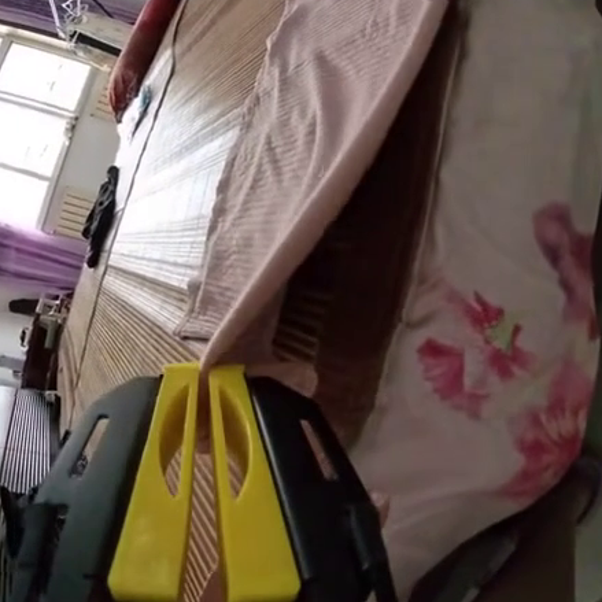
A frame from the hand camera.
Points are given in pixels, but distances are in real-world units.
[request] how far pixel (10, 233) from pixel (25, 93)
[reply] 1.90 metres
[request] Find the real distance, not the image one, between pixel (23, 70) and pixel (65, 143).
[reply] 1.20 metres
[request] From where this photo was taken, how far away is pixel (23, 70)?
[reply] 3.70 metres
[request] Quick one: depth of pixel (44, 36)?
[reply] 3.61 metres
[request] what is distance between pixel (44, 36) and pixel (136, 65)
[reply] 3.57 metres
